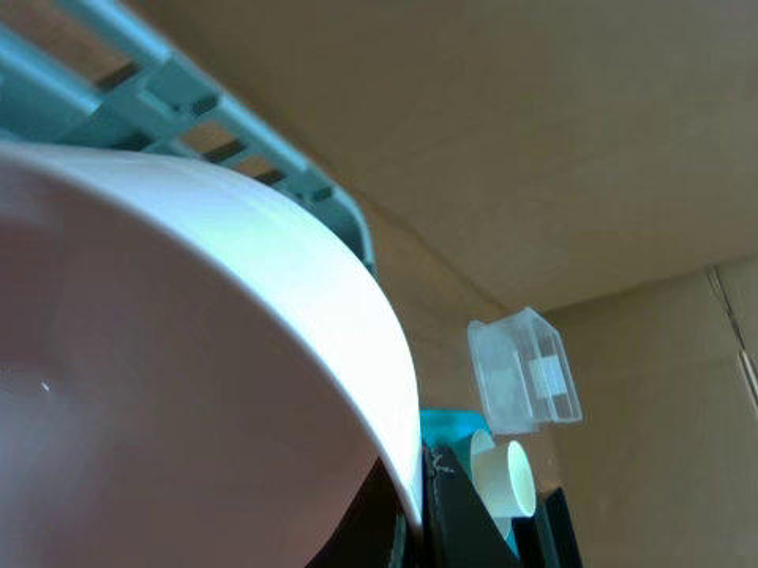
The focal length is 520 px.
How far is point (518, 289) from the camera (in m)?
1.077
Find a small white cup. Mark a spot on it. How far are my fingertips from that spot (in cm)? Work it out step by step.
Where the fingertips would meet: at (413, 467), depth ≈ 9.5 cm
Small white cup: at (502, 472), depth ≈ 52.1 cm
Forward = object depth - fingertip depth = 52.1 - 9.5 = 42.6 cm
Right of the fingertips ≈ 8.7 cm
Down from the fingertips ≈ 15.6 cm
Straight-line distance = √(forward² + right² + down²) = √(42.6² + 8.7² + 15.6²) = 46.2 cm
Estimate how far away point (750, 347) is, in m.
1.118
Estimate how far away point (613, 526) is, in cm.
115.2
